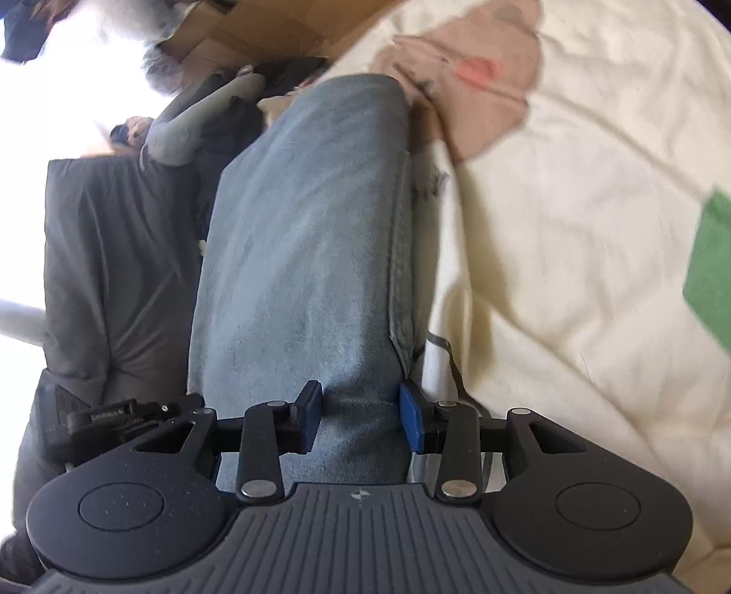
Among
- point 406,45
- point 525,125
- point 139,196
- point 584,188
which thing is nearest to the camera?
point 584,188

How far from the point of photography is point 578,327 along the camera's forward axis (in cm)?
11.3

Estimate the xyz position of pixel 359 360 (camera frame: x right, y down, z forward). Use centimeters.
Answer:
(-0.2, 2.1, 14.6)

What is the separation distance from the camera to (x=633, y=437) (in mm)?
83

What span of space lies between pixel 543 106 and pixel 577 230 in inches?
2.95

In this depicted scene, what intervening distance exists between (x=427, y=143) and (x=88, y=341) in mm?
743

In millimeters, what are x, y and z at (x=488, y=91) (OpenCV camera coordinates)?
(77, -134, 167)

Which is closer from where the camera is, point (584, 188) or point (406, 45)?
point (584, 188)

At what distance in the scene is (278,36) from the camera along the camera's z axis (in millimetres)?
498

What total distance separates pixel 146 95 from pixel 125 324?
1.800 ft

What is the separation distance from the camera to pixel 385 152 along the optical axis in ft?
0.58

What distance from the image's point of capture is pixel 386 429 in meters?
0.14

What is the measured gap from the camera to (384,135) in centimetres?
18.0

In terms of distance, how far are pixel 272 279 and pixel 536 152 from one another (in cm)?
15.4

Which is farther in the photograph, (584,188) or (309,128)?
(309,128)

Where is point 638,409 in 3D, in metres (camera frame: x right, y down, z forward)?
(0.097, 0.035, 0.087)

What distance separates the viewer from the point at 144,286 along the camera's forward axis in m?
0.60

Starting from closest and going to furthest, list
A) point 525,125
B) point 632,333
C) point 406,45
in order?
point 632,333
point 525,125
point 406,45

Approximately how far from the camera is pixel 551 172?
0.13 metres

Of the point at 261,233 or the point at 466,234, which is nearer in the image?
the point at 466,234

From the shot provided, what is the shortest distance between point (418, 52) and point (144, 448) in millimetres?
322

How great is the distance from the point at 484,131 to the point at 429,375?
0.453 ft

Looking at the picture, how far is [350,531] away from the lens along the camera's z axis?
0.05 meters
